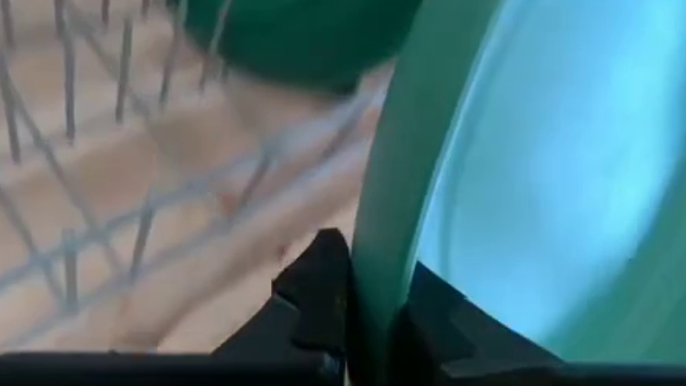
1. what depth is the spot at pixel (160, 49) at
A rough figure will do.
The camera is 395 millimetres from the spot at pixel (160, 49).
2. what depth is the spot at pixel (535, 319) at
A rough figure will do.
The camera is 161 millimetres from the spot at pixel (535, 319).
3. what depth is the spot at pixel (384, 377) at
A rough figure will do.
The camera is 74 millimetres from the spot at pixel (384, 377).
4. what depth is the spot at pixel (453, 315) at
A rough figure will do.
The camera is 70 millimetres from the spot at pixel (453, 315).
